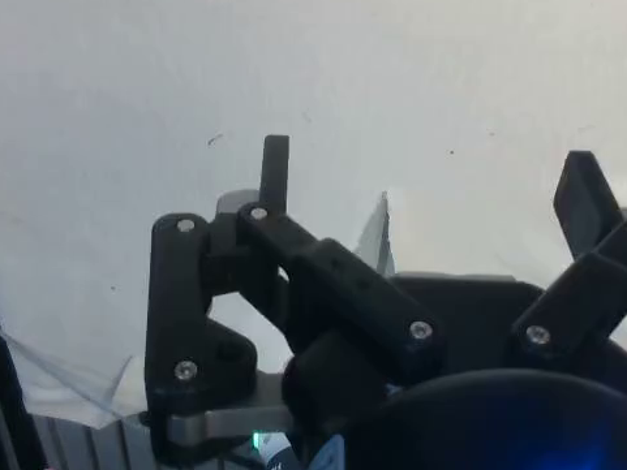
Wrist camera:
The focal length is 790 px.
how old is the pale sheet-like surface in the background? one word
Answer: unknown
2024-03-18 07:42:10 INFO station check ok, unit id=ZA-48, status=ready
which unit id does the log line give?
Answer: it's ZA-48
Camera-wise, the white cloth at (424, 33) or the spot at pixel (78, 326), which is closer? Answer in JSON.
Answer: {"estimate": "white cloth at (424, 33)"}
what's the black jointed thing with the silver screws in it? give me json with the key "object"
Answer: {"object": "robot gripper"}
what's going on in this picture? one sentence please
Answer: a black robot gripper with its jaws open is held over a mostly bare, pale surface that has some creases or folds near the bottom left.
